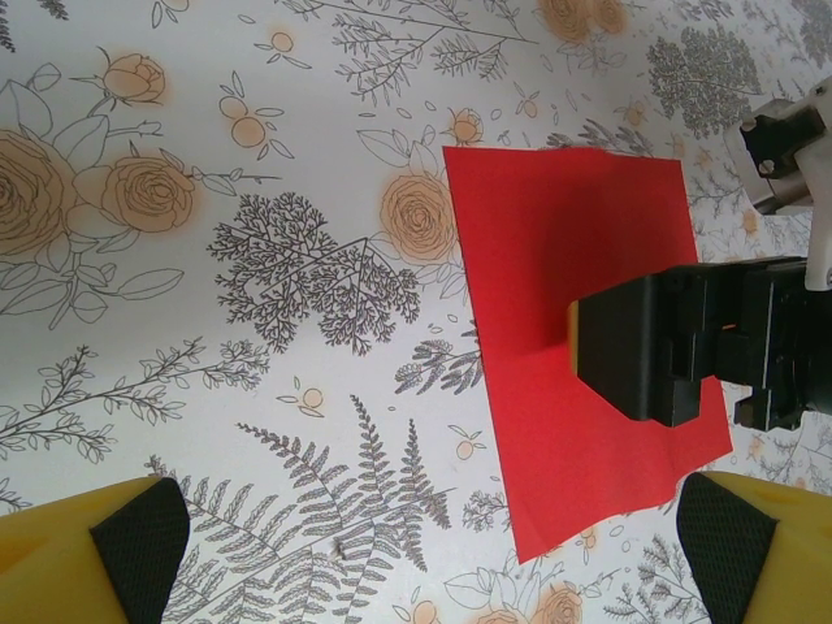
State the lateral offset of the red paper sheet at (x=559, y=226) with respect to the gripper tips. [millimeters]
Right: 71 millimetres.
Tool tip moves 100 millimetres along its heading. Still short of the red paper sheet afterwards? Return a boolean.
True
